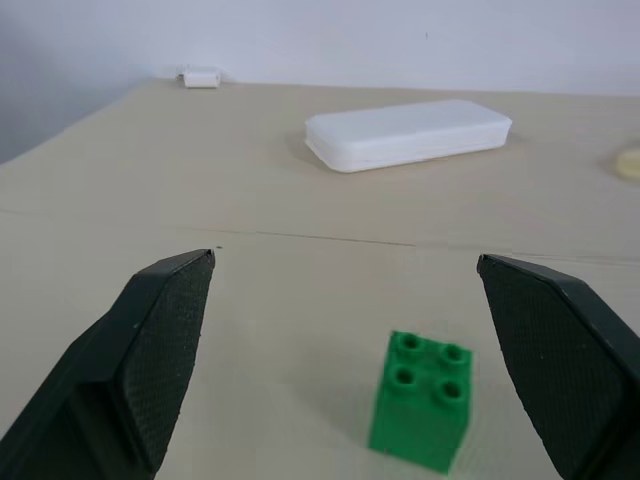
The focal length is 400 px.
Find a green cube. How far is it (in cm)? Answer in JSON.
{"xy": [420, 416], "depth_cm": 13.9}
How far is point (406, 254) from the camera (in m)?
0.27
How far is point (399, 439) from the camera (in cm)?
15.1
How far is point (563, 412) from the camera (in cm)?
6.8
